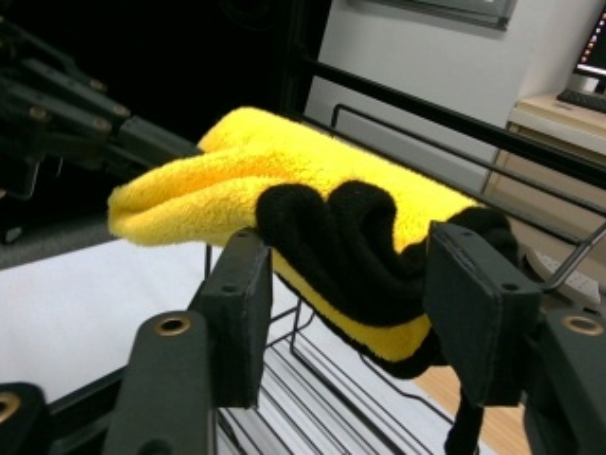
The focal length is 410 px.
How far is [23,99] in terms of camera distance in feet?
0.528

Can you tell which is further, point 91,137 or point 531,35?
point 531,35

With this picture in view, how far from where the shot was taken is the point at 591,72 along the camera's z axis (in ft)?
4.525

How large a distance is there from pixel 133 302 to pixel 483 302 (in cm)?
45.5

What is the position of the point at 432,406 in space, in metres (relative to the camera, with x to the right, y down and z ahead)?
(0.128, 0.176, 0.400)

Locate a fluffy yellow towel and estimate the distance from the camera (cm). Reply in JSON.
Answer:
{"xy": [292, 162], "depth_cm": 16.1}

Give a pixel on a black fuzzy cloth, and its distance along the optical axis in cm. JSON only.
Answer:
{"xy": [349, 236], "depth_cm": 14.1}

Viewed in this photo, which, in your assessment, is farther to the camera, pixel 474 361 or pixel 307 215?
pixel 307 215

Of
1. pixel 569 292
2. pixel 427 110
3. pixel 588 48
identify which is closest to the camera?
pixel 427 110

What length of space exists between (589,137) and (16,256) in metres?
1.840

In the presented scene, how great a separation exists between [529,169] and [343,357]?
1090 mm

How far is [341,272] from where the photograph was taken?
0.464 feet

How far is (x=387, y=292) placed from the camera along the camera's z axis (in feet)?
0.461

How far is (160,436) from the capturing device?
4.6 centimetres

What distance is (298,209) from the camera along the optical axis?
0.136 m

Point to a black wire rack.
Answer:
[576, 218]

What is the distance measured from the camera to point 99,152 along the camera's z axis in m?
0.175

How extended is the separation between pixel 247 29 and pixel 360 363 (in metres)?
1.400

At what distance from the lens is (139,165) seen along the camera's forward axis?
18.2cm

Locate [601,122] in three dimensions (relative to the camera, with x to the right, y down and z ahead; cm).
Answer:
(83.1, -29.3, 111.5)
